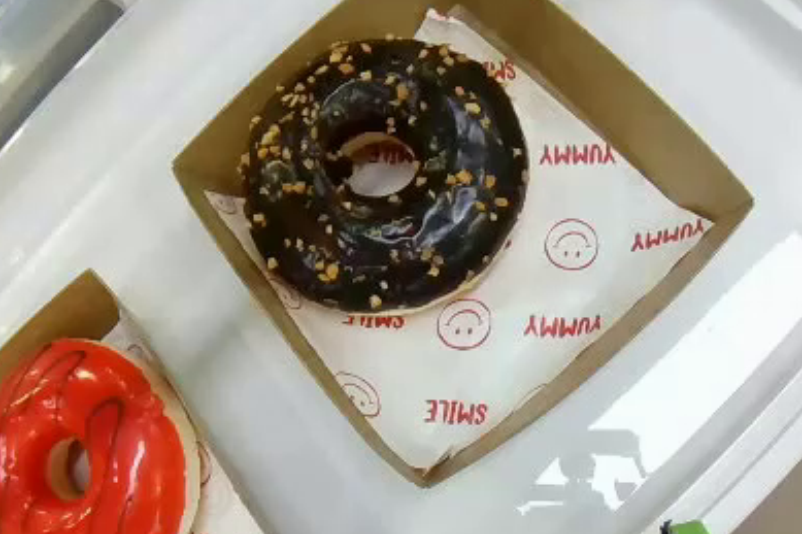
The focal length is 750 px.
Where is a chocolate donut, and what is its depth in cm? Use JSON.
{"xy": [355, 250], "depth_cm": 21.9}
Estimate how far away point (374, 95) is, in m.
0.22
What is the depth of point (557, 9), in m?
0.22
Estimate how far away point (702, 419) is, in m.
0.22
